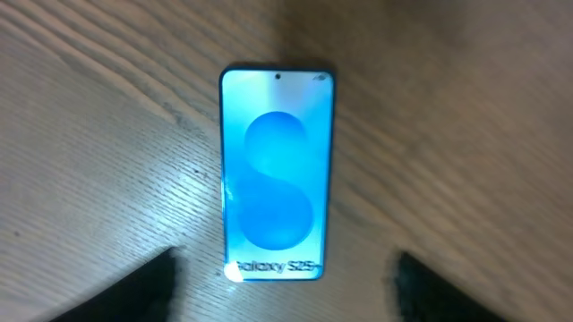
With a tolerance of 2in, is the gripper pointed at the phone located at 277,101?
[1] Yes [2] No
1

How far is it, along the gripper's heading, from the fingertips to the phone located at 277,101?
[1] 5in [2] 3in [3] 7in [4] 11in
1

